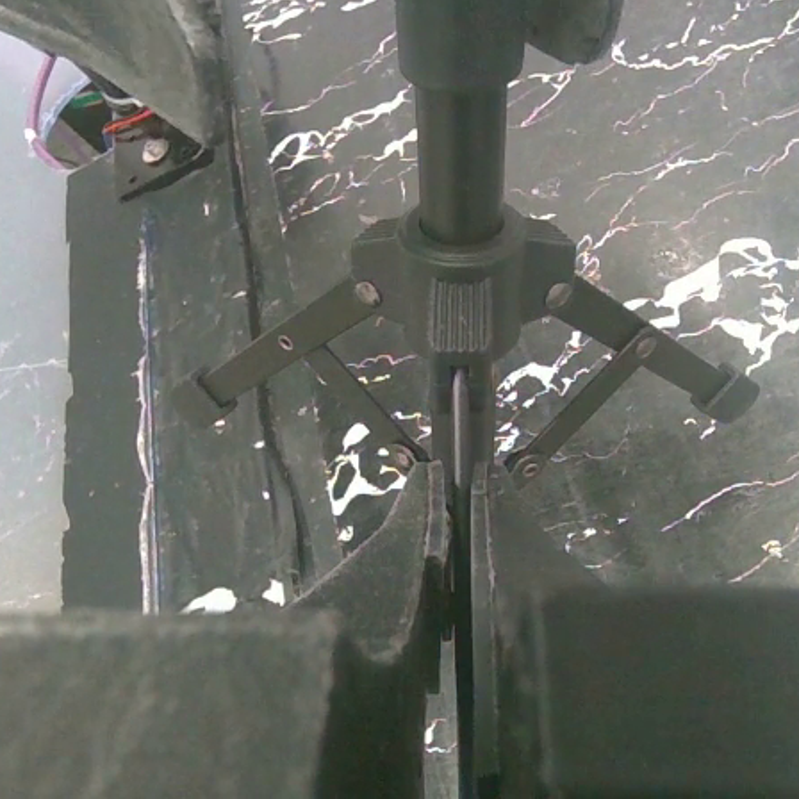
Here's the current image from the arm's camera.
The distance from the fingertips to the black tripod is 39 millimeters.
